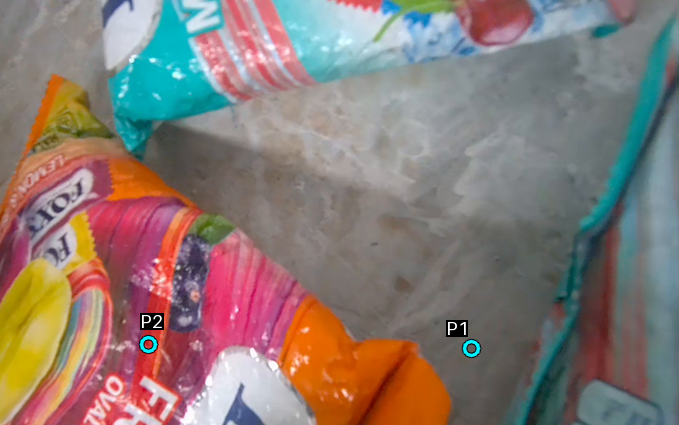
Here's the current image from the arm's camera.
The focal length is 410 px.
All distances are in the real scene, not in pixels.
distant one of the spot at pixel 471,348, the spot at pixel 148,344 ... The spot at pixel 471,348.
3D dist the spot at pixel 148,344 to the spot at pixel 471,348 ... 9 cm.
